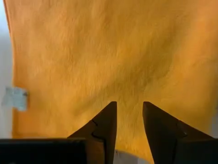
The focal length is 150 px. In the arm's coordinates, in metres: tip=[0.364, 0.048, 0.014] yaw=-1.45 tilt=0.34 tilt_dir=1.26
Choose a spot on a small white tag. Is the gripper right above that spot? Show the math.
Small white tag: pixel (15, 97)
Going straight down, the gripper lands at: (138, 98)
Gap right in the picture ≈ -0.145 m
Gap up in the picture ≈ -0.010 m
Picture right, in the arm's axes = (cos(yaw), sin(yaw)) = (cos(-1.45), sin(-1.45)) = (0.121, -0.993)
Picture up, in the arm's axes = (-sin(yaw), cos(yaw)) = (0.993, 0.121)
Move = gap right · picture right + gap up · picture up = -0.145 · (0.121, -0.993) + (-0.010) · (0.993, 0.121) = (-0.027, 0.143) m
Goal = tip + move = (0.364, 0.048) + (-0.027, 0.143) = (0.337, 0.191) m
Distance to move = √((-0.027)² + 0.143²) = 0.146 m
Lined up (within 0.02 m)? 0.146 ≥ 0.02, so no
